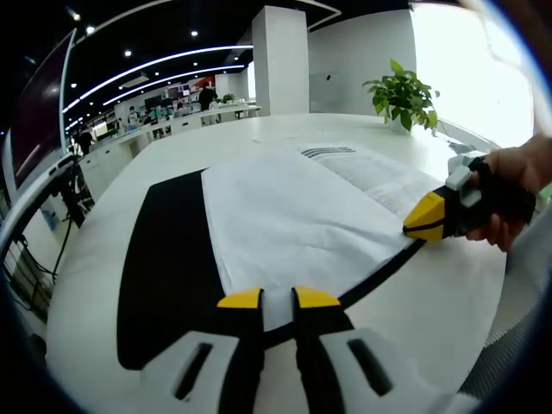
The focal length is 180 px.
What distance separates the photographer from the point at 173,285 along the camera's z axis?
0.415 ft

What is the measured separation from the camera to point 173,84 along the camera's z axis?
462.8cm

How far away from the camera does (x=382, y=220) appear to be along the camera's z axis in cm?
16.8

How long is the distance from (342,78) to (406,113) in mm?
2654

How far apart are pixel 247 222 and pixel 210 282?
0.253 feet

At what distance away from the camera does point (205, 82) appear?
5.059 meters

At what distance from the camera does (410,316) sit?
91mm

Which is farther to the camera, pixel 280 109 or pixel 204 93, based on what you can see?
pixel 204 93

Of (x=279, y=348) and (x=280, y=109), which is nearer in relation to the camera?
(x=279, y=348)

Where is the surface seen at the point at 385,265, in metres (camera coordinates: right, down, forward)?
(0.096, 0.052, 0.134)

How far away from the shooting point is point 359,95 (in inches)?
90.45

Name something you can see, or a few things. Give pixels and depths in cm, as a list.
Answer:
- blank page [285, 216]: 19.1 cm
- potted plant [400, 90]: 56.8 cm

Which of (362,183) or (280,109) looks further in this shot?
(280,109)

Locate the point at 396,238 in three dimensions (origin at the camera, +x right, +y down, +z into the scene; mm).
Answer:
(114, 31, 146)

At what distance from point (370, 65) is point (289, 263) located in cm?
314.8

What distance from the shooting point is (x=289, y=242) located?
6.32 inches

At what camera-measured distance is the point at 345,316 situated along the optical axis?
7.4 cm

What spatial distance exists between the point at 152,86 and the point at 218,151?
704.5 cm
